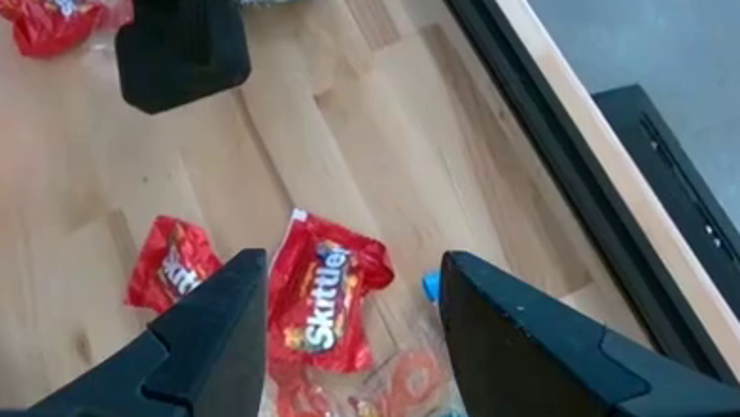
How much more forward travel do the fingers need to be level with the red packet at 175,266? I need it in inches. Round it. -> 8 inches
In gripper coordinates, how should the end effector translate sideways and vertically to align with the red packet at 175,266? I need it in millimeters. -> Left by 83 millimeters, then down by 100 millimeters
